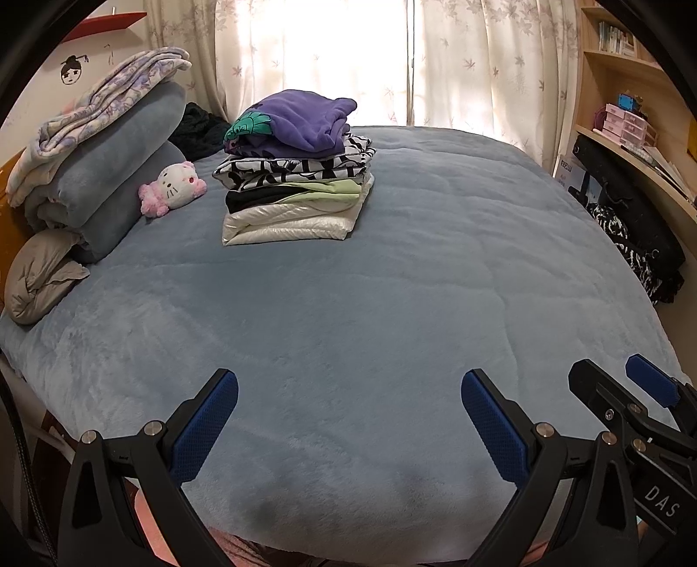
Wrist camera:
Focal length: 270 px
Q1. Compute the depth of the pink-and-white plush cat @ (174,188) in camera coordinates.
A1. ~578 mm

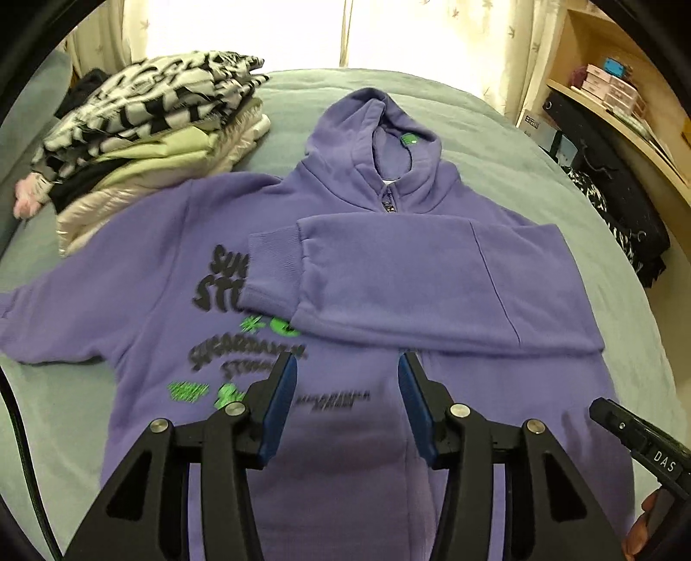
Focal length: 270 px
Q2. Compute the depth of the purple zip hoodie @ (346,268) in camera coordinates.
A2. ~202 mm

